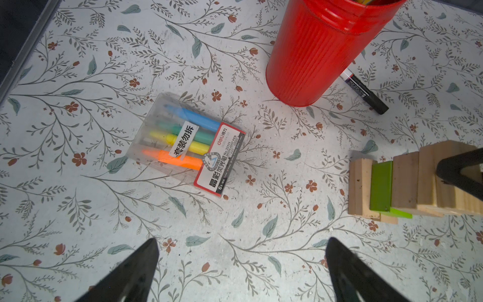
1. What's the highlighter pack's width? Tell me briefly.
0.096 m
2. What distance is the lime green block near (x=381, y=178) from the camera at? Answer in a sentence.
It's 0.221 m away.
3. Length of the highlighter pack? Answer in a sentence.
I'd guess 0.135 m.
